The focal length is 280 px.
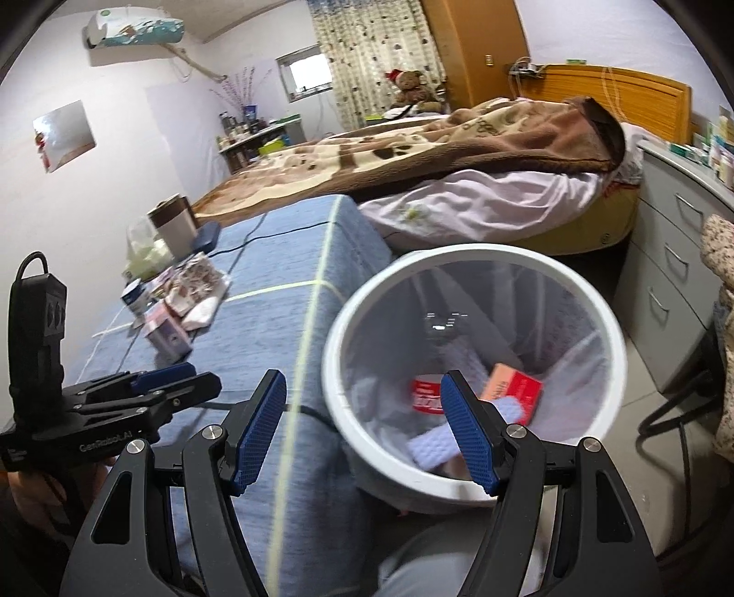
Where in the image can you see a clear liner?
(475, 295)

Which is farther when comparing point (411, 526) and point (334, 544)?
point (411, 526)

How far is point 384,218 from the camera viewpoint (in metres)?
0.584

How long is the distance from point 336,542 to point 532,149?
2.765ft

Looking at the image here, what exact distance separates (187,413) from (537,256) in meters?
0.364

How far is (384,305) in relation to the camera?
0.274 metres

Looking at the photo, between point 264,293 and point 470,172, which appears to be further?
point 470,172

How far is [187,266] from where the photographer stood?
1.033ft

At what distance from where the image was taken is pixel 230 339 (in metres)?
0.278

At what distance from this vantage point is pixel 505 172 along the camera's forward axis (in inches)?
21.74

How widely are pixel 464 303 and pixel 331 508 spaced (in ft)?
0.810

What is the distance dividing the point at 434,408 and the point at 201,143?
2642 mm

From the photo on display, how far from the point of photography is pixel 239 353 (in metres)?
0.259

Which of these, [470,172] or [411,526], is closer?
[411,526]

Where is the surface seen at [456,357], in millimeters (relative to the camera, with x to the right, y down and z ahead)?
(108, 58, 299)

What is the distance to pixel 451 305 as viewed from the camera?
1.008 feet

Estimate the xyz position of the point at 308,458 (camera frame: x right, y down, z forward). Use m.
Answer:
(-0.035, 0.104, 0.172)

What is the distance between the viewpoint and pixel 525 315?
0.887ft
